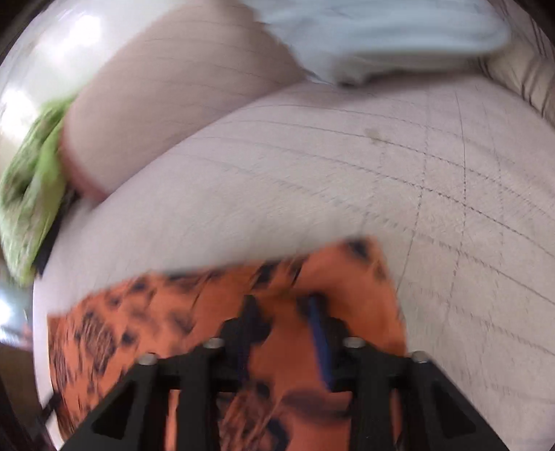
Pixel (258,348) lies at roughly 11.6 cm from the camera.
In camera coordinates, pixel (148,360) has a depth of 6.1 cm.
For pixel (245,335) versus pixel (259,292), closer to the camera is pixel (245,335).
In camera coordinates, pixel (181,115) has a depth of 29.6 cm.
